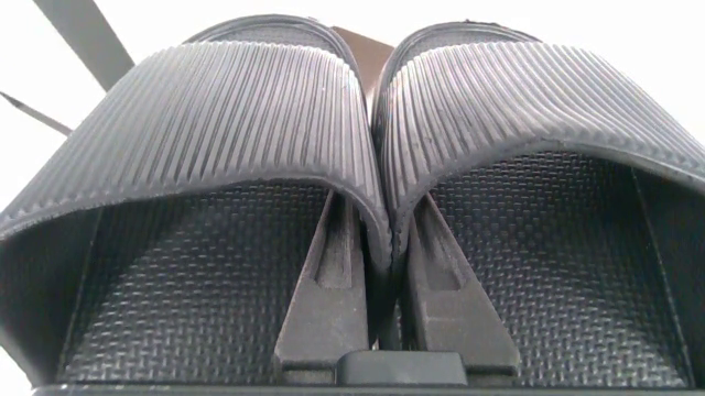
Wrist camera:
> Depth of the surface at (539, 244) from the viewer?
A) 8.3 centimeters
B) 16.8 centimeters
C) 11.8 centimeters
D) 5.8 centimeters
C
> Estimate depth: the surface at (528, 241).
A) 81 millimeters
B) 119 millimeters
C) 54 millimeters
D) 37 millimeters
B
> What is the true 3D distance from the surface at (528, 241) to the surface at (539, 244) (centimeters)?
0.4 centimeters
